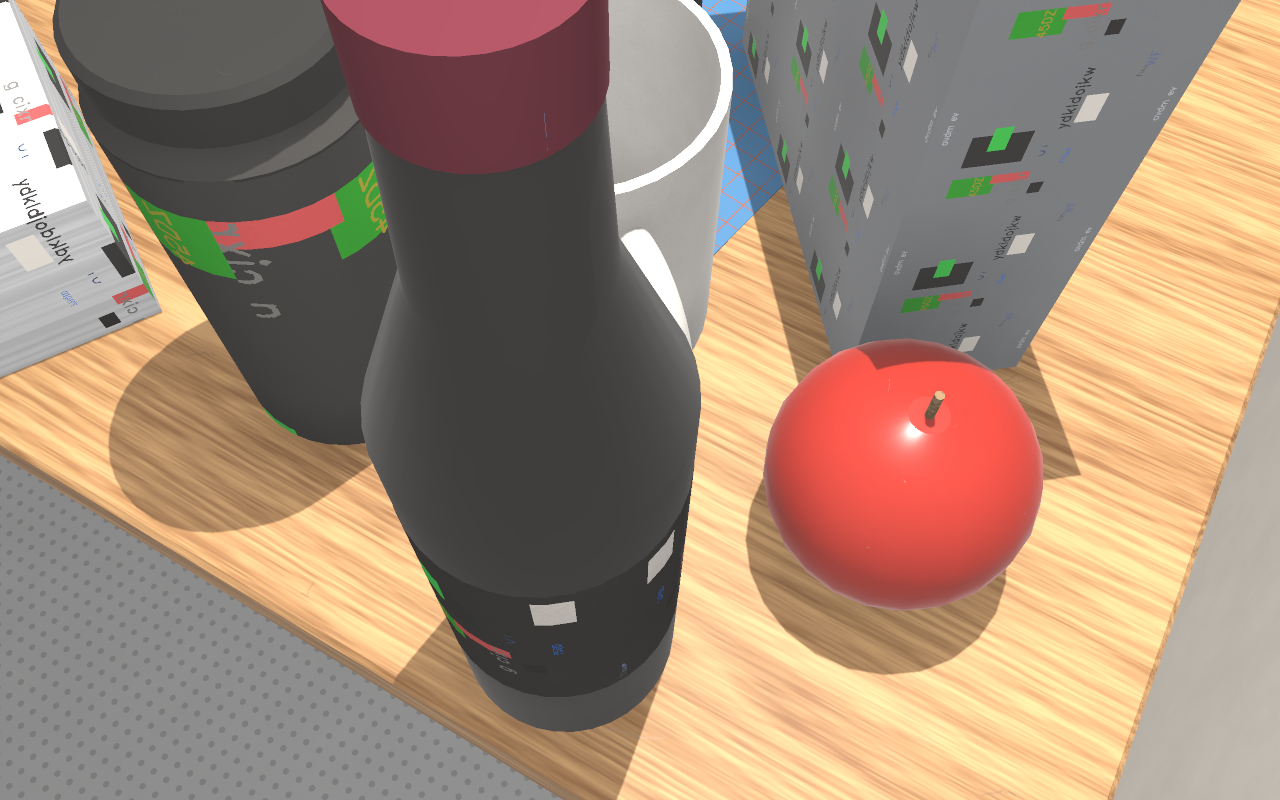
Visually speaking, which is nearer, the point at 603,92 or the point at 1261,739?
the point at 603,92

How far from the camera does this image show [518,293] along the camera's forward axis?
13.9cm

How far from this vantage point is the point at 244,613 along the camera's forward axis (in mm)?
998

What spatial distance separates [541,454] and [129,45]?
129 mm

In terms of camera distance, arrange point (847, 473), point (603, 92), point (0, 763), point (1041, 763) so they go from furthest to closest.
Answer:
point (0, 763)
point (1041, 763)
point (847, 473)
point (603, 92)

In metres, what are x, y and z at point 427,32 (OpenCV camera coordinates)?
(-0.021, -0.036, 0.106)

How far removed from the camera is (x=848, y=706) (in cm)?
30.4

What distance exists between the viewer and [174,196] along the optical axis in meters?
0.23

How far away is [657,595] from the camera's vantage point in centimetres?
23.2

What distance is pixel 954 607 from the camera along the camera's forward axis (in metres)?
0.32

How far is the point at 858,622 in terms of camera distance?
1.034 feet

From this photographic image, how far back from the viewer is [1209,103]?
41.3 cm

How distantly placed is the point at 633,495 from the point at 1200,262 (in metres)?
0.29

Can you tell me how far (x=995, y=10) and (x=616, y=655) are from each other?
0.16 meters

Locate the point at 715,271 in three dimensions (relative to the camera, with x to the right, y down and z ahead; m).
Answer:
(0.026, -0.044, 0.374)

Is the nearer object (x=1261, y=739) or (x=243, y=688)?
(x=1261, y=739)

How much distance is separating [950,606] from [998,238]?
0.11m

